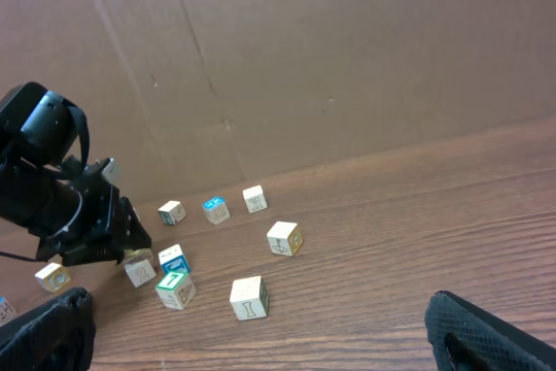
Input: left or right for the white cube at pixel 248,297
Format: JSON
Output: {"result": "left"}
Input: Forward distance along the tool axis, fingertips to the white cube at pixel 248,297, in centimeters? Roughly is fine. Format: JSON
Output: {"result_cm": 18}
